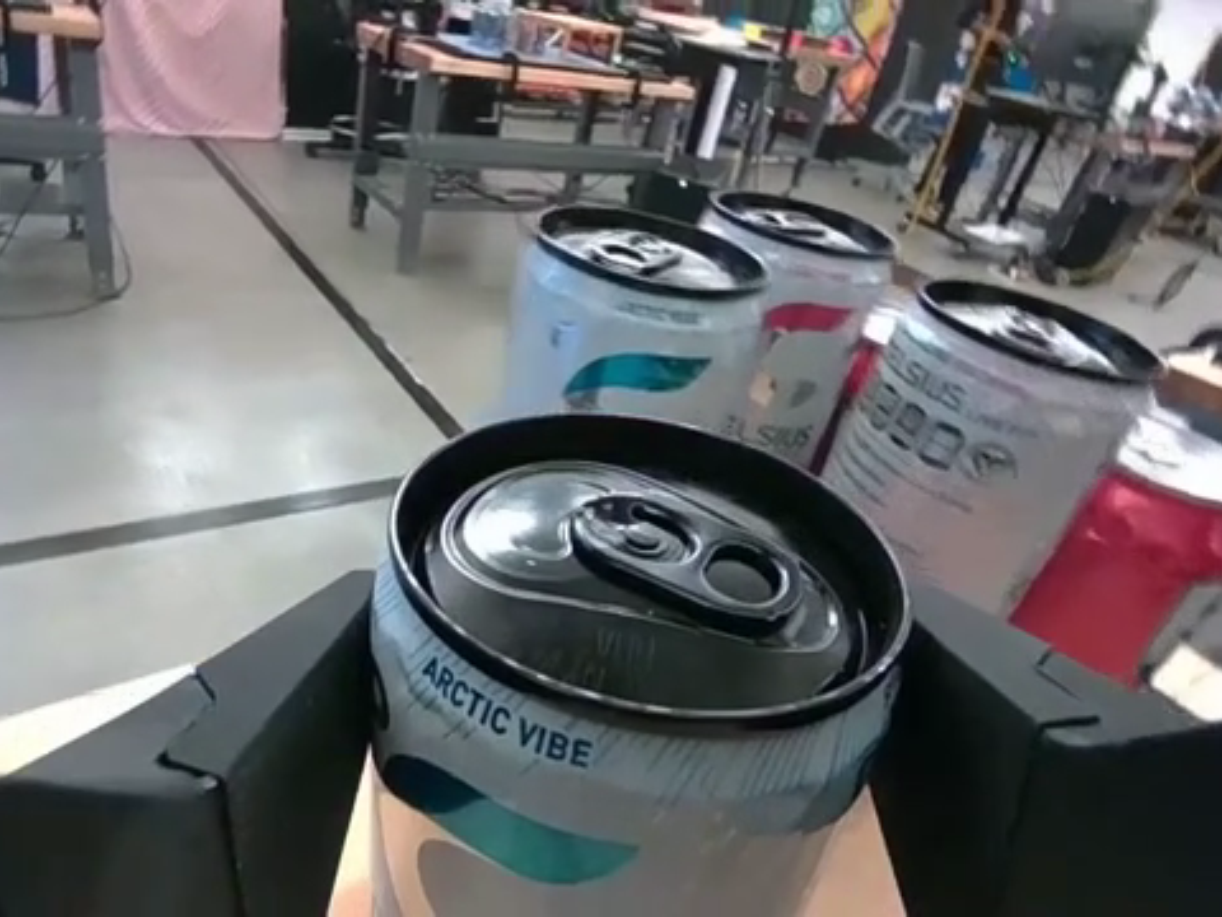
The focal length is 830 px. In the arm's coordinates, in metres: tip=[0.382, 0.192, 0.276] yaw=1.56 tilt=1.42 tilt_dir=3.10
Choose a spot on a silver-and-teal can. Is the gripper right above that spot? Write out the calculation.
Silver-and-teal can: pixel (637, 663)
Going straight down, the gripper lands at: (577, 609)
Error right in the picture ≈ 0.000 m
Error up in the picture ≈ -0.028 m
Picture right, in the arm's axes = (cos(yaw), sin(yaw)) = (cos(1.56), sin(1.56)) = (0.011, 1.000)
Picture up, in the arm's axes = (-sin(yaw), cos(yaw)) = (-1.000, 0.011)
Move = error right × picture right + error up × picture up = 0.000 × (0.011, 1.000) + (-0.028) × (-1.000, 0.011) = (0.028, 0.000) m
Goal = tip + move = (0.382, 0.192) + (0.028, 0.000) = (0.410, 0.192) m
Distance to move = √(0.028² + 0.000²) = 0.028 m
Lined up (within 0.02 m)? 0.028 ≥ 0.02, so no
